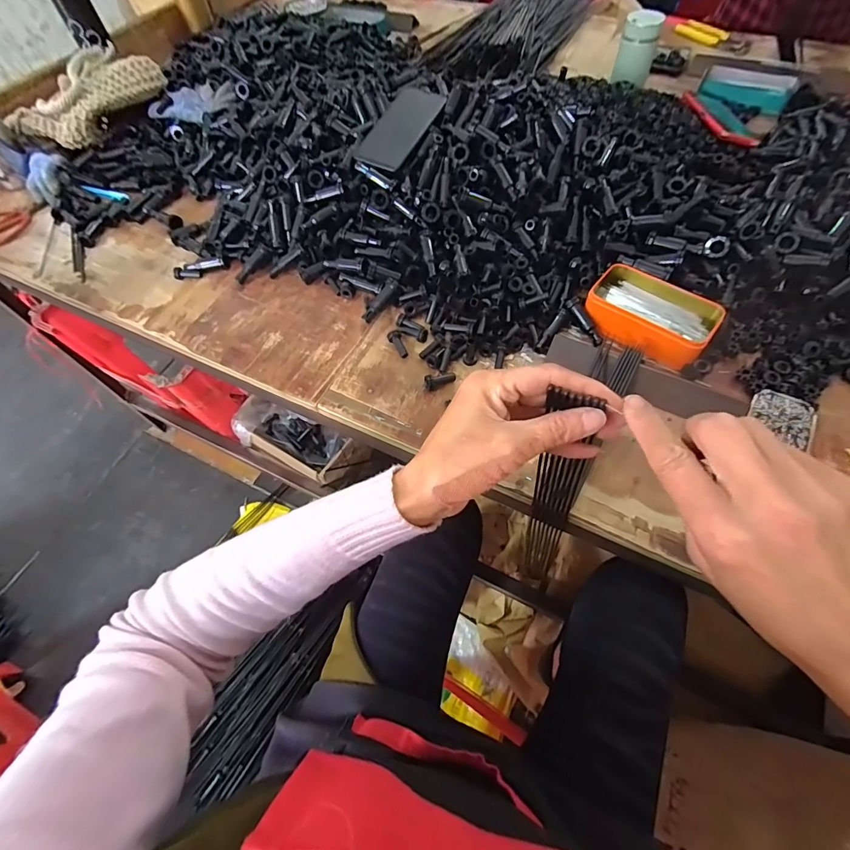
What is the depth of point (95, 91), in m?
0.764
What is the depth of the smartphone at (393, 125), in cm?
62.7
